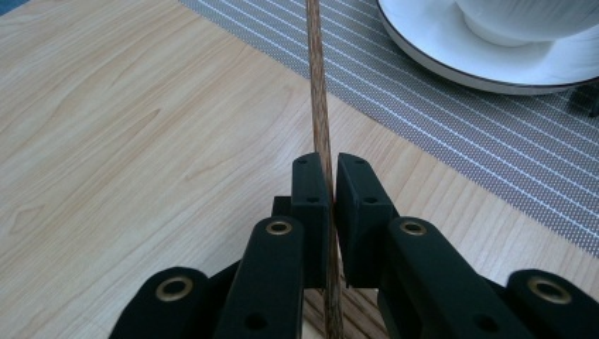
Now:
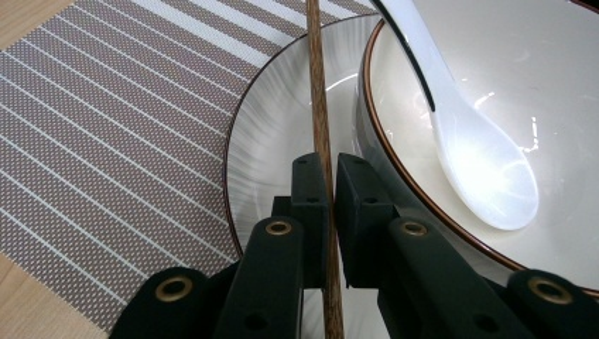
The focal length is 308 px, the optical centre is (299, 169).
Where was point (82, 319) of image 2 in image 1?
[285, 68]
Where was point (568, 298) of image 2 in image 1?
on the gripper
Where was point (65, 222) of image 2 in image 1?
[270, 29]
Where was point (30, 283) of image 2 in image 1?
[256, 52]
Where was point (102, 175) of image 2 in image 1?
[288, 11]
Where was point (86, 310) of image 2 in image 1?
[287, 64]
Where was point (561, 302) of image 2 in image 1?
on the gripper
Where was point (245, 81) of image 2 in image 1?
out of view
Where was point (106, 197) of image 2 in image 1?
[291, 20]
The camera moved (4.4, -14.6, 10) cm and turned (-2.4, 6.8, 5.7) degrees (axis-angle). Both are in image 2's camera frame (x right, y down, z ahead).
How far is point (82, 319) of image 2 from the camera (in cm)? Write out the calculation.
In image 1: (285, 68)
Lens distortion: small
Corrected for the turn = (285, 68) rotated by (2.4, -6.8, -5.7) degrees = (237, 56)
Parallax in y = 56 - 319 = -263 px
Pixels from centre = 56 - 169 = -113 px
Depth = (focal length * move down - pixels from centre * move ahead) / parallax = (308 * (-14.6) - (-113) * 10) / (-263) = (-4496.8 - (-1130)) / (-263) = -3366.8 / (-263) = 12.8 cm
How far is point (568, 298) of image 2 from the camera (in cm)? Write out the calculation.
In image 1: it moves with the camera, so can't triangulate
Depth ≈ 5.4 cm
